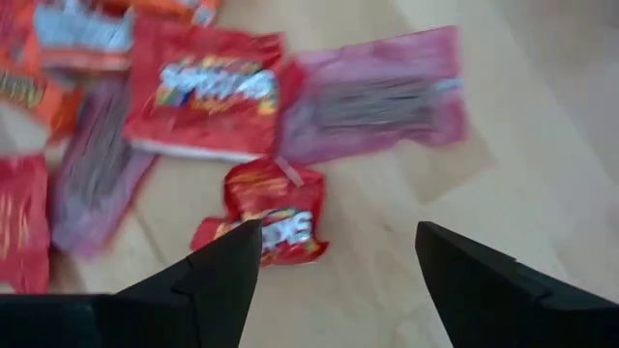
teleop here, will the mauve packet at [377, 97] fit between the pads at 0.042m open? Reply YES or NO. NO
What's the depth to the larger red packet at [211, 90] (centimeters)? approximately 16.9cm
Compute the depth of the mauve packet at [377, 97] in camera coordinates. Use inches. approximately 6.8in
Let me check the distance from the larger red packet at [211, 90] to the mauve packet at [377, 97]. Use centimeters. approximately 9.1cm
